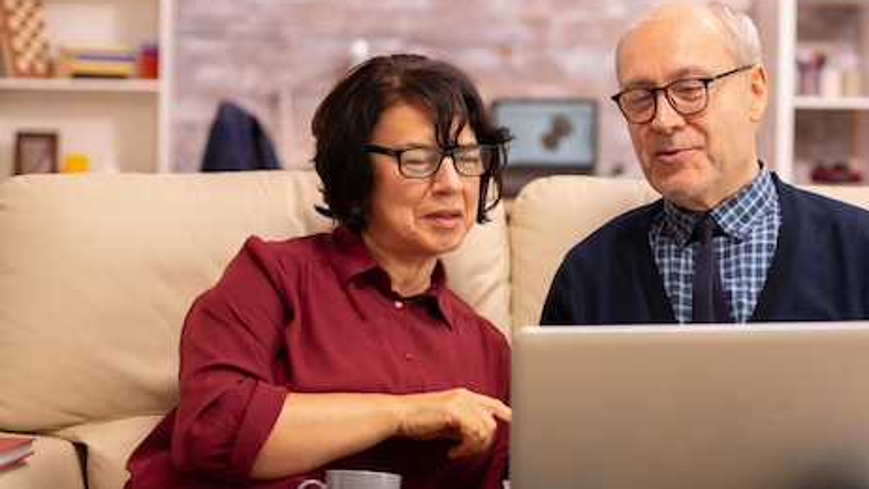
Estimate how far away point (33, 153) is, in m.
4.559
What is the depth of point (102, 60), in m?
4.473
